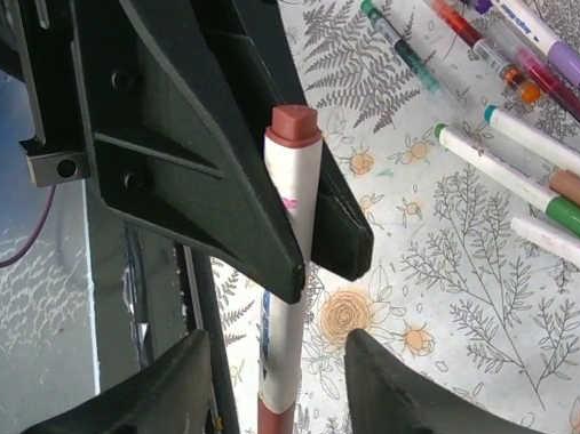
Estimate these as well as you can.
The distance from the fingertips to the brown-capped marker at 285,343 is 12 millimetres.
